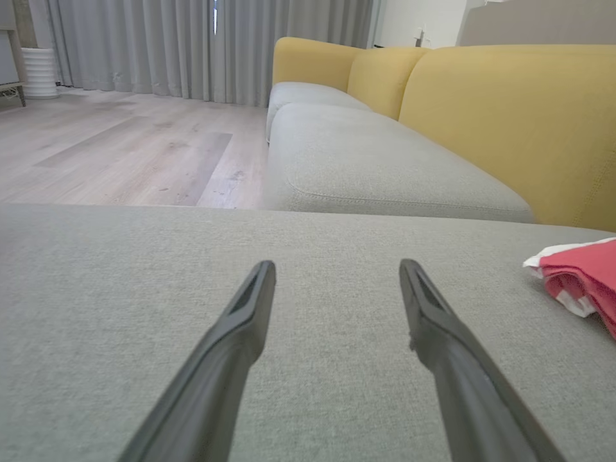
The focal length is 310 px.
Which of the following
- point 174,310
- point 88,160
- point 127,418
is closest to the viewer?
point 127,418

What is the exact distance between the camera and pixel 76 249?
0.266m

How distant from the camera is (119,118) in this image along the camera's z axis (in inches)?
90.06

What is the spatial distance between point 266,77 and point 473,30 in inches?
90.31

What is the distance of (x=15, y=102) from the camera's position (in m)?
2.372

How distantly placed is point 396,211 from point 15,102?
9.972 ft

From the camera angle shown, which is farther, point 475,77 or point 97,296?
point 475,77

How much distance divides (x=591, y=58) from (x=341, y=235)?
28.39 inches

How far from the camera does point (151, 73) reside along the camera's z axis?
3227mm

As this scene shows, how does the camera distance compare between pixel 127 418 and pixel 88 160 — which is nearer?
pixel 127 418

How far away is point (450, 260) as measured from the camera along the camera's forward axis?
0.294m

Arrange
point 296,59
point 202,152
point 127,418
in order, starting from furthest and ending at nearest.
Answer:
point 296,59, point 202,152, point 127,418

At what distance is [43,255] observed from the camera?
255 mm

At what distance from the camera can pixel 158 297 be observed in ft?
0.720

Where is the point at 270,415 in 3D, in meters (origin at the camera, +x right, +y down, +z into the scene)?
(-0.019, 0.091, 0.152)

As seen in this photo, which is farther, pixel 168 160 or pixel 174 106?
pixel 174 106

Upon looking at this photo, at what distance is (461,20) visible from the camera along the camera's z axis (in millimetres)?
1575

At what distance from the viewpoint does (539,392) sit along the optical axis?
0.169m

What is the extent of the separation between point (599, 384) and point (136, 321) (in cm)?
29.8

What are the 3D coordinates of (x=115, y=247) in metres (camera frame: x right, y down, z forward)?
(-0.161, 0.014, 0.273)

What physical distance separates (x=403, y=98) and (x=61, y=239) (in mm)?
1593

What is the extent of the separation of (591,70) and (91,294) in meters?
0.894

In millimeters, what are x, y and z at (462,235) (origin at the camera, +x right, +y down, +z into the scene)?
(183, 5, 356)
